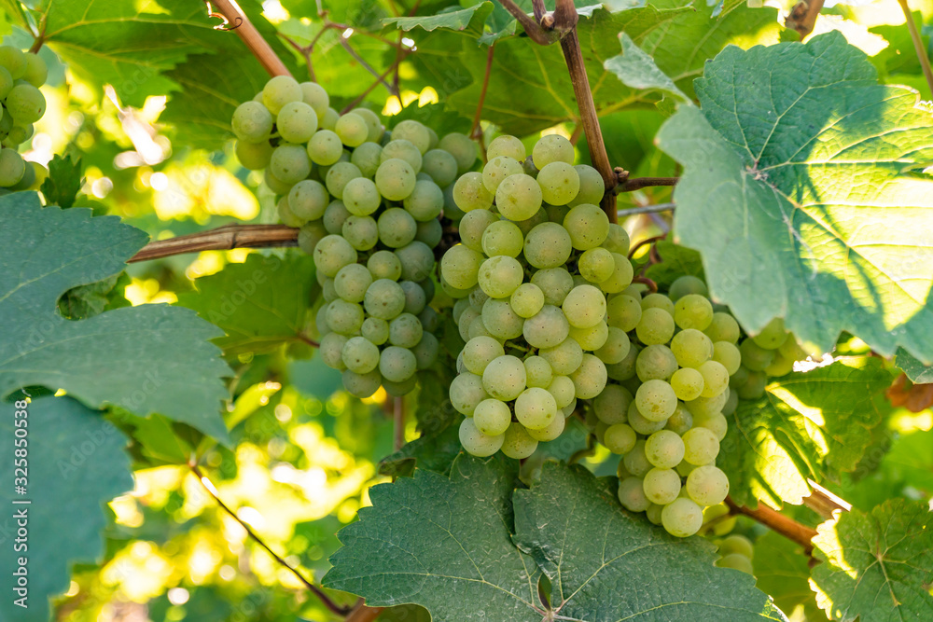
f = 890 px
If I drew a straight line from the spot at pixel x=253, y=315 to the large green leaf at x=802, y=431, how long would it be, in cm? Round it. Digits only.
24
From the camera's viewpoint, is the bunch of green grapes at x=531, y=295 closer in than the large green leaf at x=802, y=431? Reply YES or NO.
YES.
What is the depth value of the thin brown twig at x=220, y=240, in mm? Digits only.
349
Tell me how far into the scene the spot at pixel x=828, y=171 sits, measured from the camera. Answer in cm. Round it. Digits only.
28
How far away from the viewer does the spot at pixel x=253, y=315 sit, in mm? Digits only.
404
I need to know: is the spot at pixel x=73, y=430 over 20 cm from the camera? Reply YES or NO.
YES.
